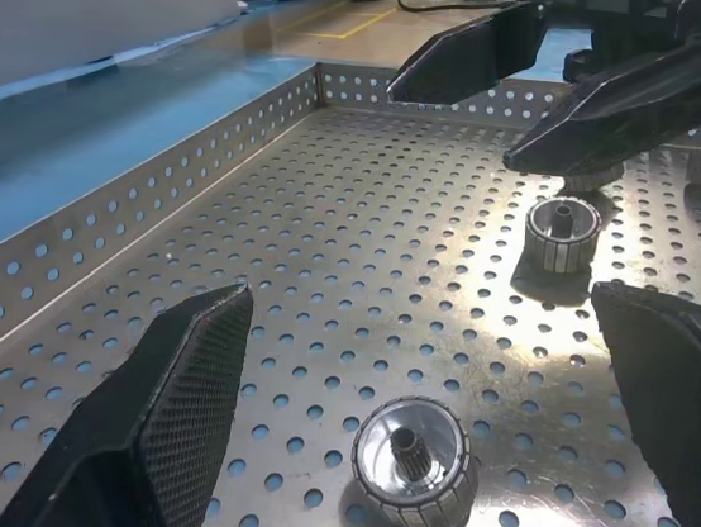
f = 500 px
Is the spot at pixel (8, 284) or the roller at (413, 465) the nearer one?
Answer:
The roller at (413, 465).
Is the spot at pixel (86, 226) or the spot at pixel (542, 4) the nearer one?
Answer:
The spot at pixel (542, 4).
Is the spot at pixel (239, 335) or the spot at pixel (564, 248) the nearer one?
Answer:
The spot at pixel (239, 335).
